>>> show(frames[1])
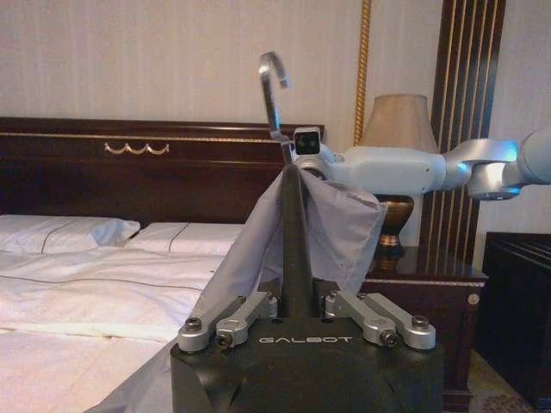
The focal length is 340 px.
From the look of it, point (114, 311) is 82 cm from the camera.
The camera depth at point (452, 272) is 140 cm.
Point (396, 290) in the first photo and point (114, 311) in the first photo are 103 cm apart.
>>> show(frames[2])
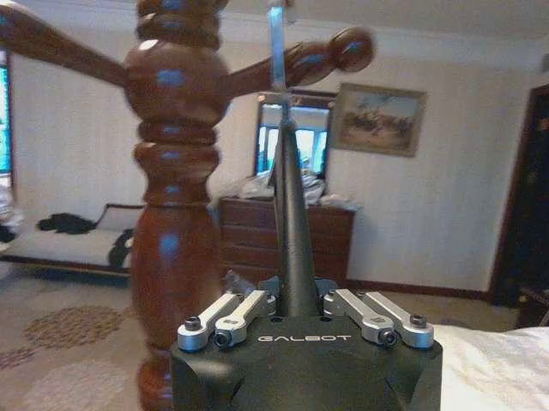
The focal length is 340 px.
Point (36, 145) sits 333 cm from the camera.
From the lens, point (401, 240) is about 343 cm away.
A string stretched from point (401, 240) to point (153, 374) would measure 342 cm.
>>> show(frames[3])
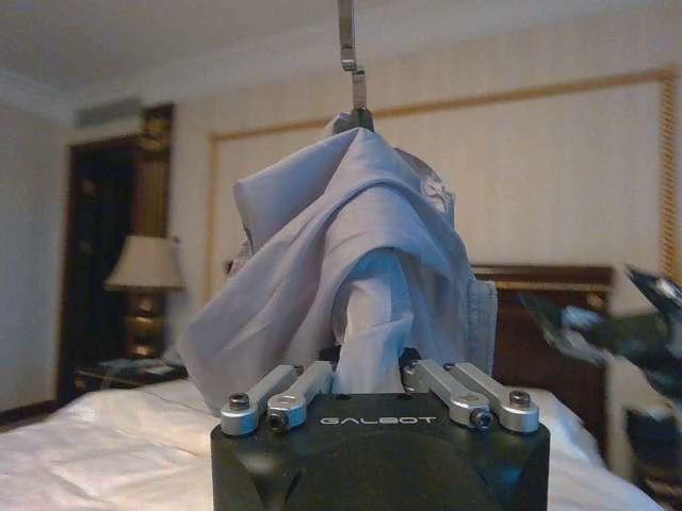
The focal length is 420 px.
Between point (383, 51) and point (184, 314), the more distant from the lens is point (184, 314).
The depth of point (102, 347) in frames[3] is 330 cm.
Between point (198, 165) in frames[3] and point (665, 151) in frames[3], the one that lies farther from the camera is point (198, 165) in frames[3].
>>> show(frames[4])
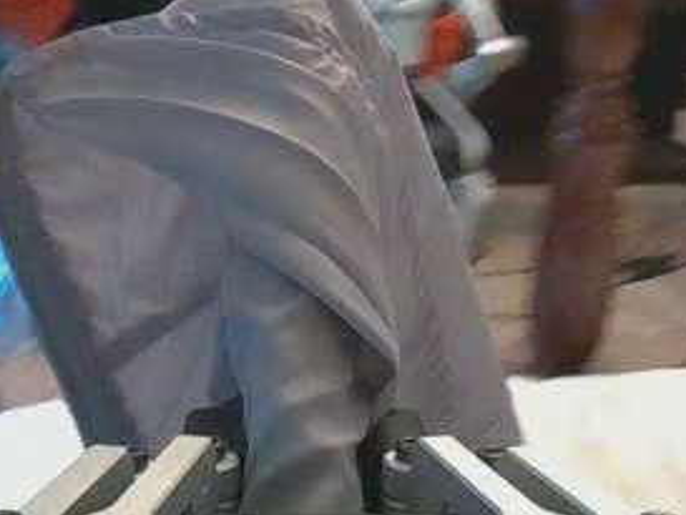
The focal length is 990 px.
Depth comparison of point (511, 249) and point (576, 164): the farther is point (511, 249).
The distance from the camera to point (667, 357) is 251 cm.
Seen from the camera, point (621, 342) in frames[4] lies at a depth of 256 cm.
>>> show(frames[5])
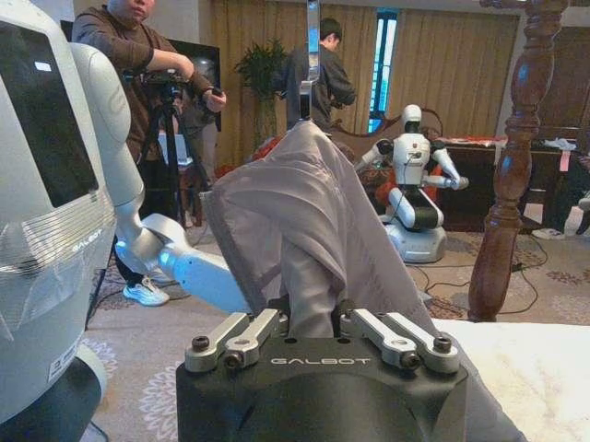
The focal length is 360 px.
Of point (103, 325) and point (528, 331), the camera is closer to point (528, 331).
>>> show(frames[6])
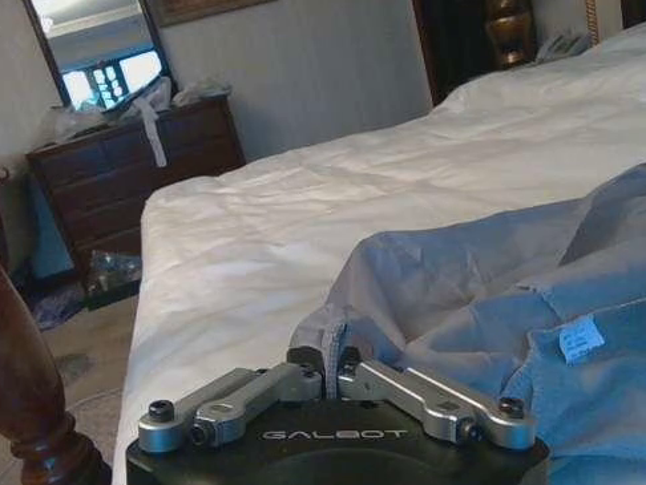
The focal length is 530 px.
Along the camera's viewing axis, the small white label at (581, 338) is 31 cm out.
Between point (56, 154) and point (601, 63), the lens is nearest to point (601, 63).
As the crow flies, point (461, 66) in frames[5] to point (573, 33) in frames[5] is 117 cm.
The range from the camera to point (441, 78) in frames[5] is 481 cm.
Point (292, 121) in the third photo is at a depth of 243 cm.
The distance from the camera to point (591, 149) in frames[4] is 110 cm.
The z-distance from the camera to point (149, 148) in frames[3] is 290 cm.
